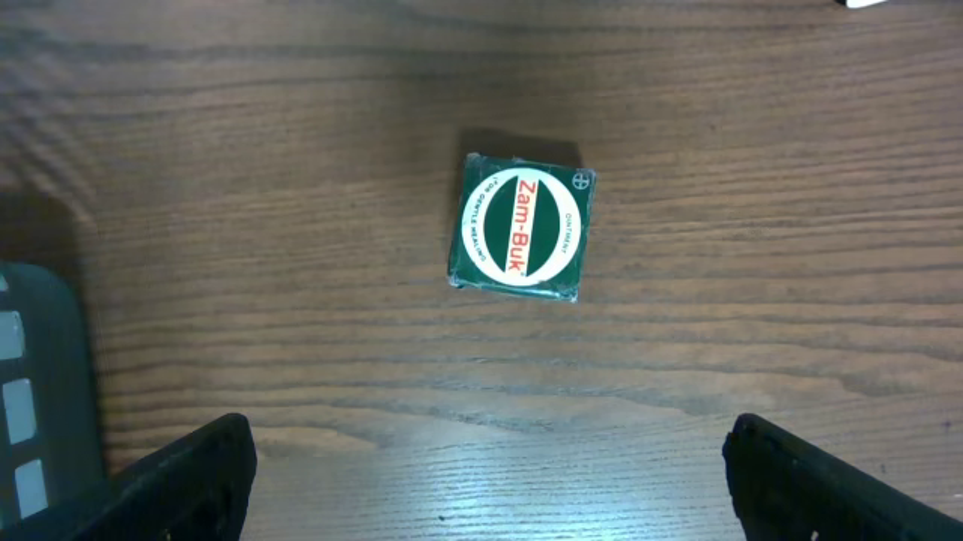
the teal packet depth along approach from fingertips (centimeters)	14.2
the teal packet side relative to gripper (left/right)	right
